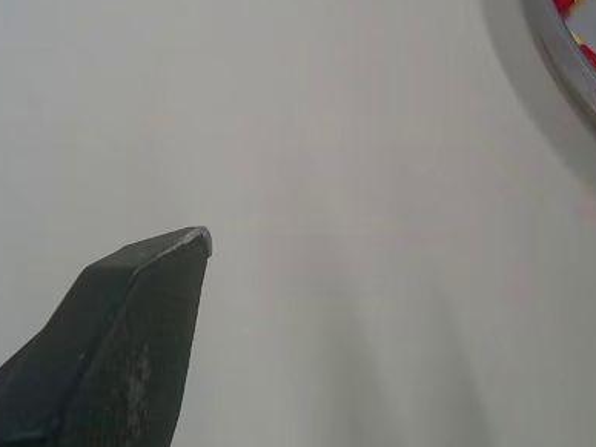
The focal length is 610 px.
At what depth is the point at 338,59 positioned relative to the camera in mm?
206

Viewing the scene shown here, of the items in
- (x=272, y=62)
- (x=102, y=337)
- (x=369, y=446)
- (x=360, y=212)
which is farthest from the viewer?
(x=272, y=62)

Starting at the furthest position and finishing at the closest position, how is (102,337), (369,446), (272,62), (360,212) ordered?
1. (272,62)
2. (360,212)
3. (369,446)
4. (102,337)

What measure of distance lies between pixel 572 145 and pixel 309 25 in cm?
10.0

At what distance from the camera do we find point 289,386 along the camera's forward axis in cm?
16.4

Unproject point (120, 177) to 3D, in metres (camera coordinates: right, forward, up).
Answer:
(-0.056, 0.200, 0.015)

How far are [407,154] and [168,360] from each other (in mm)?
122

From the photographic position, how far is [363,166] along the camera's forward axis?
0.187 meters

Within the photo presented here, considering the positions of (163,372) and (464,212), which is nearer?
(163,372)

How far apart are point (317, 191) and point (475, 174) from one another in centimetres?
4.9

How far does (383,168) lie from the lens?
0.609 ft

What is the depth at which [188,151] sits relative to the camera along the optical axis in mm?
200

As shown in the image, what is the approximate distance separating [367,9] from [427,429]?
0.466ft

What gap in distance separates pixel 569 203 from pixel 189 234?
12.0 cm

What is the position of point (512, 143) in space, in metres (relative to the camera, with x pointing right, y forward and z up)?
(0.067, 0.181, 0.025)

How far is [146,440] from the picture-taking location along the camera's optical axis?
0.075m

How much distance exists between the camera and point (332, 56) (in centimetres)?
20.7

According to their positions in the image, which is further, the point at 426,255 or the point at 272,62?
the point at 272,62

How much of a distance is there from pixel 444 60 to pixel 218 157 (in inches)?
3.22

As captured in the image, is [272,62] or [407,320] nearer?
[407,320]

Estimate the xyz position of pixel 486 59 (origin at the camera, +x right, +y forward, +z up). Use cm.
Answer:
(6.3, 19.5, 5.6)

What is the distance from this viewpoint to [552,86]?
0.615 feet

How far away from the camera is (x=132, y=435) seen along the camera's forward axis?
72 millimetres
